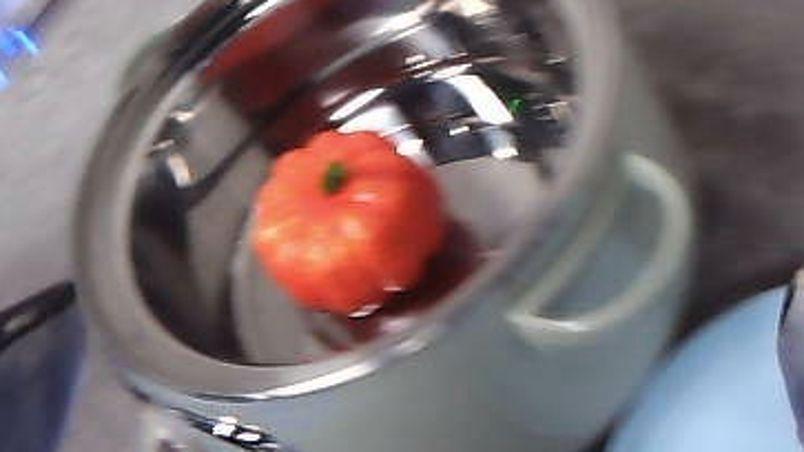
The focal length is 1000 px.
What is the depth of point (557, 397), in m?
0.349
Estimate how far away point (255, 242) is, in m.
0.412
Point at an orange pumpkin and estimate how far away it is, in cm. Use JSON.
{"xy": [348, 220], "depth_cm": 39.5}
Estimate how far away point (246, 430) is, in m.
0.338
